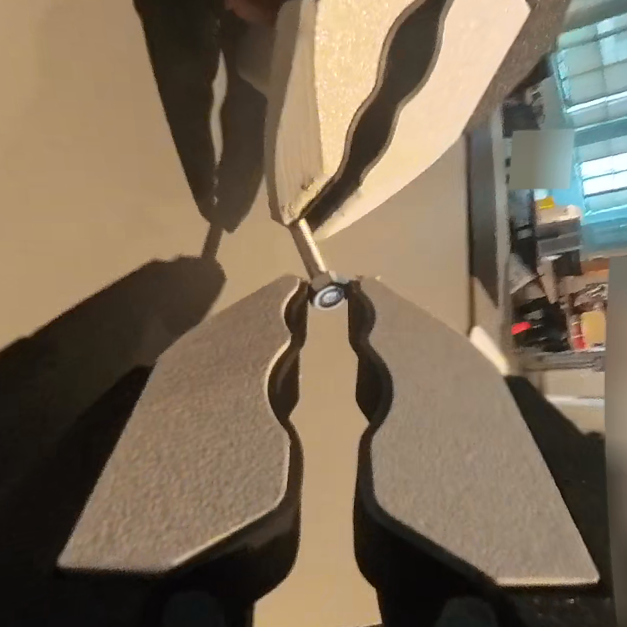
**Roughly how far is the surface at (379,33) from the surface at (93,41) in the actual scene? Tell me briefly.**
Close to 7 cm.

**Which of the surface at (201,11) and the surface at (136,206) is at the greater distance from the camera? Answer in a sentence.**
I think the surface at (201,11).

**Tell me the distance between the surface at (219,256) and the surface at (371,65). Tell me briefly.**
7 cm or so.

